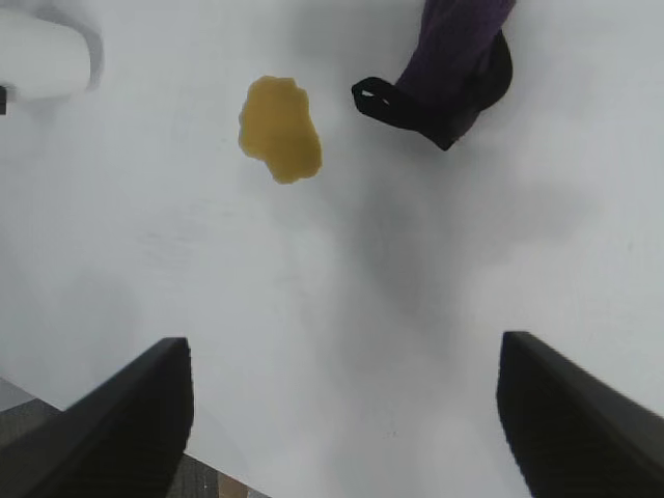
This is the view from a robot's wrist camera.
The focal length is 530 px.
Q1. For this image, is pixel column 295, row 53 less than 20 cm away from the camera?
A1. no

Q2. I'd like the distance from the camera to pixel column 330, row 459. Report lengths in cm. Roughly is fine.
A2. 35 cm

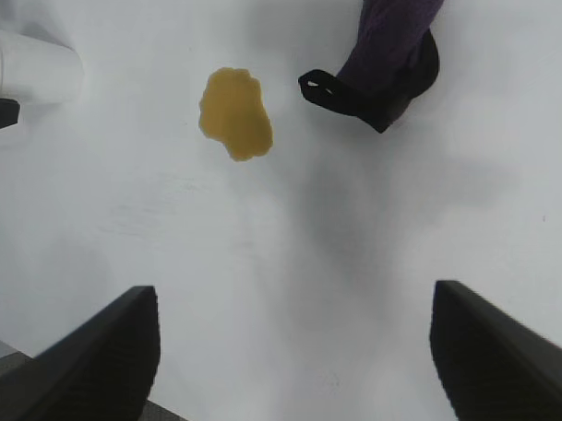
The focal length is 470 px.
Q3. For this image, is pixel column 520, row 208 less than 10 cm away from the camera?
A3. no

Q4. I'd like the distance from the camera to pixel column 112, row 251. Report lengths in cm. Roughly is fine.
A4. 44 cm

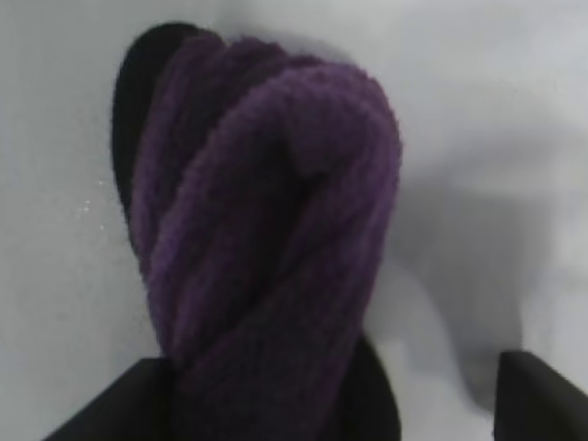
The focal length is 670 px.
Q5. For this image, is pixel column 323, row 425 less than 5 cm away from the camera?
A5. no

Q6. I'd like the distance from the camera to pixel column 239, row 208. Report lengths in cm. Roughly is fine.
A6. 10 cm

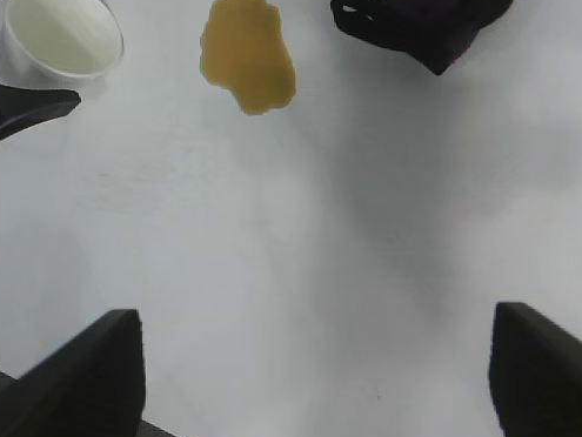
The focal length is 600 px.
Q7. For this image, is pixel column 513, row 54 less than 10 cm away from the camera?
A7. no

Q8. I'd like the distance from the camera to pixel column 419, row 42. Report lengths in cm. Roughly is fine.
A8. 24 cm

